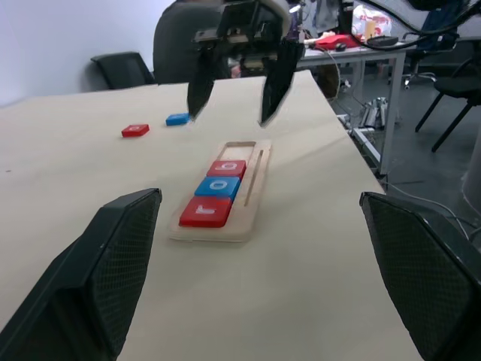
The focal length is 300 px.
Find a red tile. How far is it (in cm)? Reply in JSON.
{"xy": [206, 212], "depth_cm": 19.9}
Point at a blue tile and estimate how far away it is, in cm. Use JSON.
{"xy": [221, 187], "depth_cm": 22.7}
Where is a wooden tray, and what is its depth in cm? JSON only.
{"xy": [252, 152], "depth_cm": 29.5}
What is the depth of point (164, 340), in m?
0.11
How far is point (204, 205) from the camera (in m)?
0.21
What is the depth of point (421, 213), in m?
0.07
